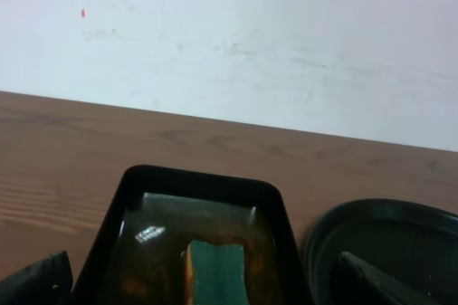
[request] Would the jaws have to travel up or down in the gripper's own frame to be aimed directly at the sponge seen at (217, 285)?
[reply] down
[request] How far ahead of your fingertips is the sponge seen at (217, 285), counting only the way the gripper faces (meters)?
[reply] about 0.102 meters
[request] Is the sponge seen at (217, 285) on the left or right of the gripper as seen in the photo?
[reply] right
